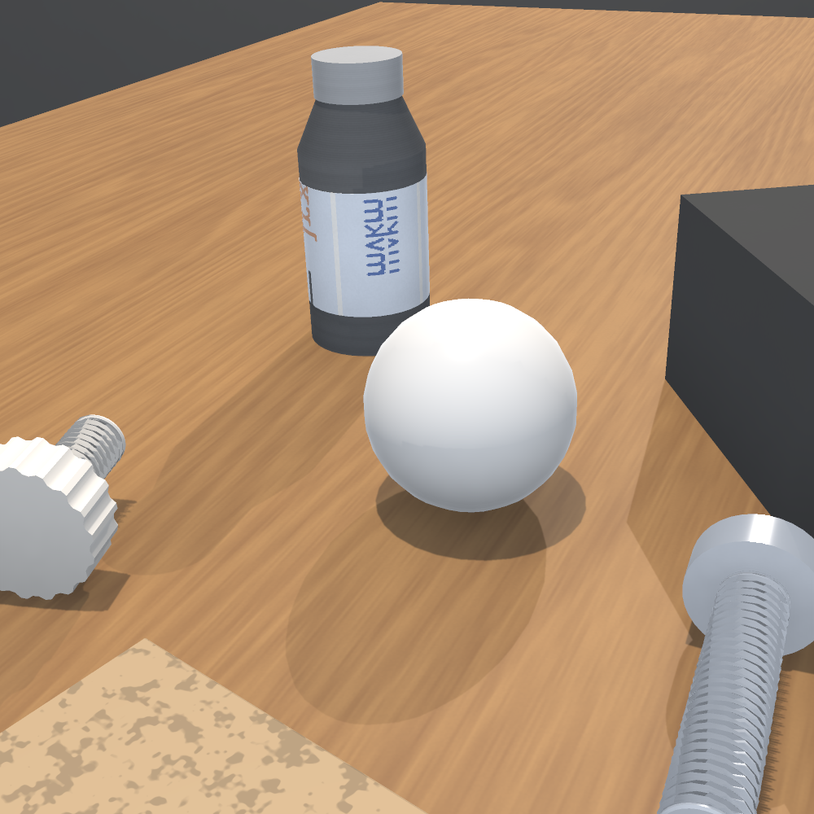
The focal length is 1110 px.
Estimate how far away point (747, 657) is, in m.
0.215
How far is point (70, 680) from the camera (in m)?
0.247
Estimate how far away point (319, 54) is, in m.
0.366
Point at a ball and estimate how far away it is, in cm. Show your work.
Location: (470, 404)
Edge pixels: (364, 405), (576, 405)
Apparent span = 576 - 364 = 212 px
True span: about 5.4 cm
Depth = focal length * true span / apparent span = 1110 * 5.4 / 212 = 28.3 cm
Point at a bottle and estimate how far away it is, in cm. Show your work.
Location: (362, 201)
Edge pixels: (301, 204), (426, 196)
Apparent span = sqrt((426 - 301)^2 + (204 - 196)^2) = 125 px
True span: about 4.3 cm
Depth = focal length * true span / apparent span = 1110 * 4.3 / 125 = 38.2 cm
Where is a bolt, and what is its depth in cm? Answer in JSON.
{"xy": [57, 507], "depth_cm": 25.9}
